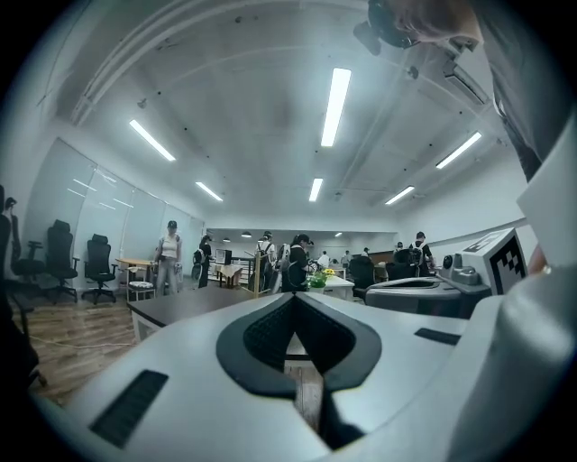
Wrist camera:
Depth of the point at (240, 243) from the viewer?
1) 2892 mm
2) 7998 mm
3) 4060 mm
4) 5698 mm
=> 4) 5698 mm
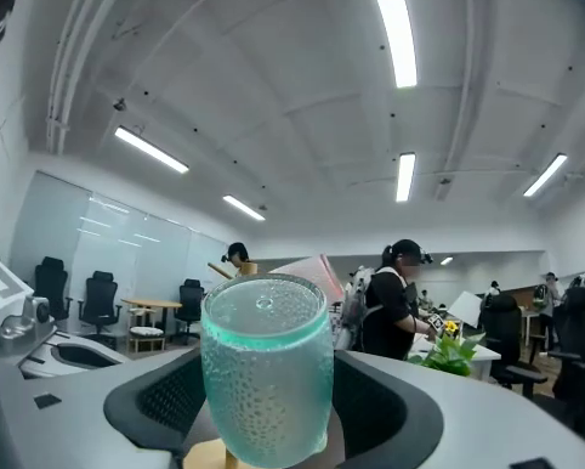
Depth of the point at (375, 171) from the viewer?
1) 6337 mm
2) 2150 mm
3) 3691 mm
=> 3) 3691 mm
